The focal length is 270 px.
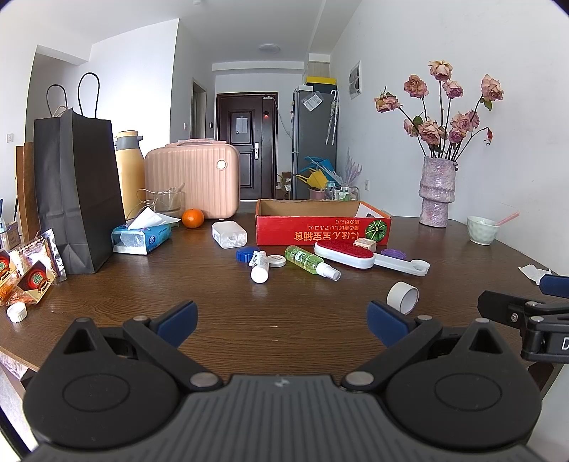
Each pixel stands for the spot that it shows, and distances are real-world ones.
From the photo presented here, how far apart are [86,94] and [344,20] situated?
3301 mm

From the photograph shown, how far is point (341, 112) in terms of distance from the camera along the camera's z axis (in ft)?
9.590

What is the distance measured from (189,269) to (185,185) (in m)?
0.376

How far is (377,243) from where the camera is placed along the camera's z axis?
0.630 meters

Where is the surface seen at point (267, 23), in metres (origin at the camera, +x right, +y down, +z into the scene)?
(-0.194, -2.698, 2.551)

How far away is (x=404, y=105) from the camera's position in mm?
1377

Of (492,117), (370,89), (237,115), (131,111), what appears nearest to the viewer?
(492,117)

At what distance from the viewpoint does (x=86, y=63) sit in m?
2.226

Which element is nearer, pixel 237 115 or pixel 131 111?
pixel 131 111

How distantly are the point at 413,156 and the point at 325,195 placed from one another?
1.401m

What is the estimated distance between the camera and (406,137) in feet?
4.652

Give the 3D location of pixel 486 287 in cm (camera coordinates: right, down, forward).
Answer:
(40.0, 9.9, 40.3)

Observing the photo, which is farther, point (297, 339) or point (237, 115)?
point (237, 115)

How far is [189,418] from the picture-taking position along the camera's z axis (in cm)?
4.3

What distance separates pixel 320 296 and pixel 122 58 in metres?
3.604

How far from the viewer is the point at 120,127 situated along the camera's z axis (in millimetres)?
2555

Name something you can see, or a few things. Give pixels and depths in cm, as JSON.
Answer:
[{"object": "tape roll", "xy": [403, 297], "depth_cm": 32.7}]

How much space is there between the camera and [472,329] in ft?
0.238
